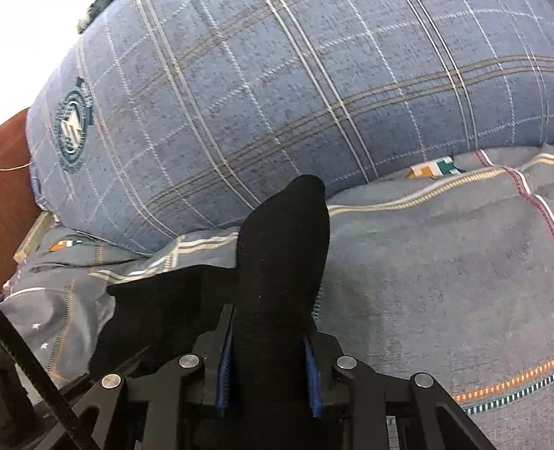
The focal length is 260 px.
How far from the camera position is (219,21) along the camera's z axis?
24.9cm

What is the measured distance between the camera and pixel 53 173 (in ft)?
1.29

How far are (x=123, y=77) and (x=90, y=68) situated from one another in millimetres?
94

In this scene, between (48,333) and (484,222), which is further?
(48,333)

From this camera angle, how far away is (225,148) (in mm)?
319

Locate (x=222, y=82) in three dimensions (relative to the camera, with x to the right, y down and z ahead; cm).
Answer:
(-6.5, -17.7, 28.4)

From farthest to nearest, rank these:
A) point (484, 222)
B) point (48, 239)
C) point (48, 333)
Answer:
point (48, 239) → point (48, 333) → point (484, 222)

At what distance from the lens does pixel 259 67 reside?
26.9 cm

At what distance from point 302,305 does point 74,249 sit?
493 millimetres

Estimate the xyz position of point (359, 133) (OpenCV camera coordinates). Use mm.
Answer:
(98, -109, 286)

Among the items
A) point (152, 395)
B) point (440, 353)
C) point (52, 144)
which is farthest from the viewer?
point (52, 144)

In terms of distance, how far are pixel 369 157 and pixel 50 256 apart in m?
0.59

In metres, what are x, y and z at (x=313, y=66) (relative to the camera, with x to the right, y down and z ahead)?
(0.043, -0.184, 0.258)

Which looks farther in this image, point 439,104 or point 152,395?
point 439,104

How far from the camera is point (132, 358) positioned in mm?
158

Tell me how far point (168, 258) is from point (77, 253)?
0.22 m

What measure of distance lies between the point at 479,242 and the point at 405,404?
176 mm

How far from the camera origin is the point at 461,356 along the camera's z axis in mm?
122

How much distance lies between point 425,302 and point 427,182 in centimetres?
15.0

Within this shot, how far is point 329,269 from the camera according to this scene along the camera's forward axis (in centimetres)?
23.0

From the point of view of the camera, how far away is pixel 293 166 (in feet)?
1.06

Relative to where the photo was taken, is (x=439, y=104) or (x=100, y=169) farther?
(x=100, y=169)

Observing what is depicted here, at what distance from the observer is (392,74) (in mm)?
243
